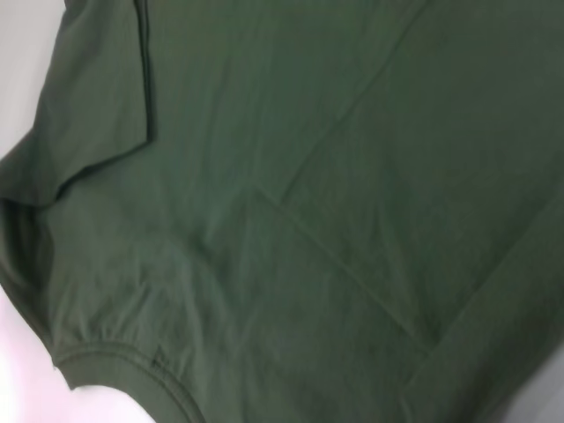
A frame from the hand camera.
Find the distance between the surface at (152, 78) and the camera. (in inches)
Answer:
15 inches
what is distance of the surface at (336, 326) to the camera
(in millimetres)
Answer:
231 millimetres
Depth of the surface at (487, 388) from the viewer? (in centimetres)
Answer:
19 centimetres
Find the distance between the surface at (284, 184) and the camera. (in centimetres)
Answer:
27 centimetres
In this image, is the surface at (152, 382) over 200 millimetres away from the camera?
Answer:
yes
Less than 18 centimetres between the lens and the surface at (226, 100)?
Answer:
no
